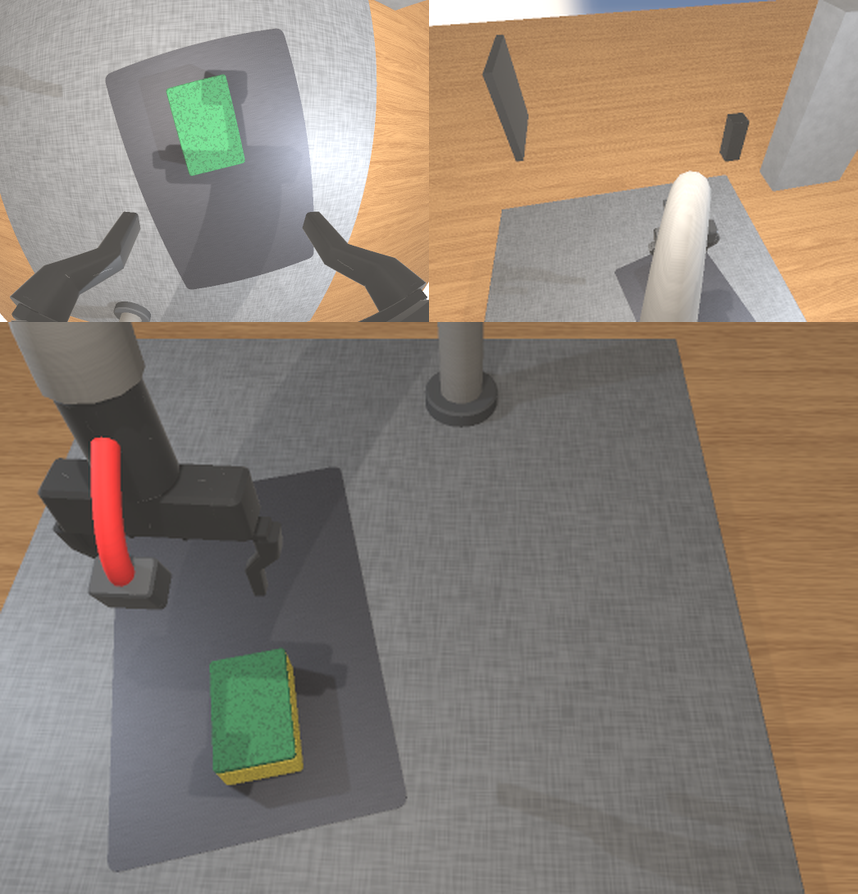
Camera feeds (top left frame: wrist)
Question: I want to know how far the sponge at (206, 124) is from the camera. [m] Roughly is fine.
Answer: 0.24

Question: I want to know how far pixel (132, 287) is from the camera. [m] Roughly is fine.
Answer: 0.36

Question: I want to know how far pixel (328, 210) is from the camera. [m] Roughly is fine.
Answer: 0.33

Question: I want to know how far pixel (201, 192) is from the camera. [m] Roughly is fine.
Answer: 0.30

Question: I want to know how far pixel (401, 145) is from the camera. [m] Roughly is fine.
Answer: 1.16

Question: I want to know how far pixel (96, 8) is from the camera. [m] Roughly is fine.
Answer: 0.21

